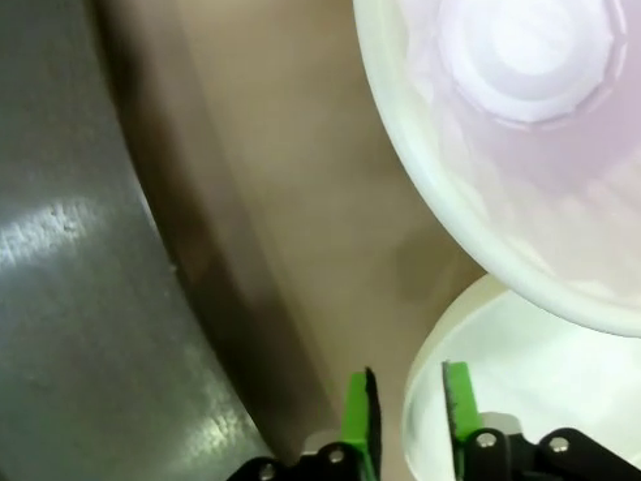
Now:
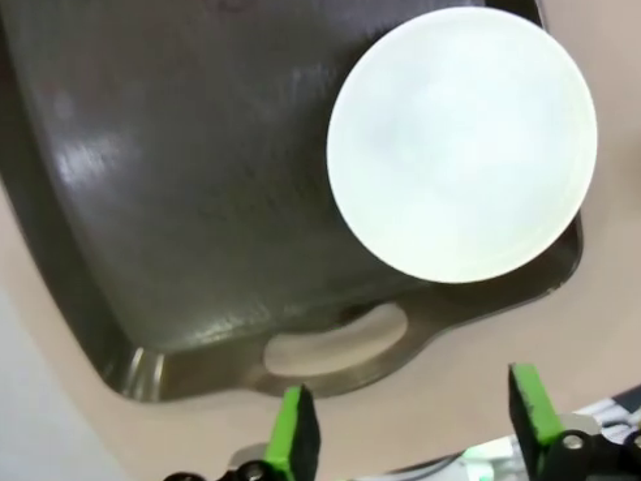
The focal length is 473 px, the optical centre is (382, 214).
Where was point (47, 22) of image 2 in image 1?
out of view
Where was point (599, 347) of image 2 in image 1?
out of view
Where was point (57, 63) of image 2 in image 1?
out of view
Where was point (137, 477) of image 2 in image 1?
out of view
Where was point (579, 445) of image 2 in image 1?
on the gripper
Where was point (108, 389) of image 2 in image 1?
out of view
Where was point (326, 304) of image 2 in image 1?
out of view
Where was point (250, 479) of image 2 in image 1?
on the gripper
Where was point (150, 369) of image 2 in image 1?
out of view
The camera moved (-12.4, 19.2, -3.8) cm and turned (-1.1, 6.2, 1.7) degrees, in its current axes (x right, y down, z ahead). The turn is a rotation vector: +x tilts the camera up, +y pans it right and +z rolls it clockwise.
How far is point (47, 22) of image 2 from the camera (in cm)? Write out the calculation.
Same point in image 1: out of view, so can't triangulate
Depth by eye ~ 17.8 cm
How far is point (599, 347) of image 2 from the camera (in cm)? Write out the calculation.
Same point in image 1: out of view, so can't triangulate
Depth by eye ~ 33.6 cm
